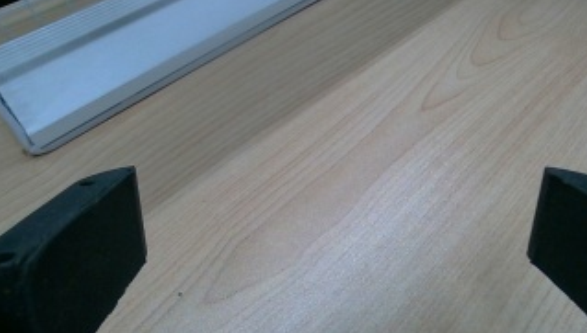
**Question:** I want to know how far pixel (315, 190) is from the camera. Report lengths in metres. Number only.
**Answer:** 0.168

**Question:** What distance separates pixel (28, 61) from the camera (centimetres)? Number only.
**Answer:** 28.3

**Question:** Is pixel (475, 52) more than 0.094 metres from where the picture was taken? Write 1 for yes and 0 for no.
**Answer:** 1

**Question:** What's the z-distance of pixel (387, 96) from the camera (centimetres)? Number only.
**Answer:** 20.4

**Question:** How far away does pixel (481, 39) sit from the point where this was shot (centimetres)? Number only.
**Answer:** 22.6

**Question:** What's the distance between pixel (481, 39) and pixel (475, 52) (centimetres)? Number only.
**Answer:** 1.4

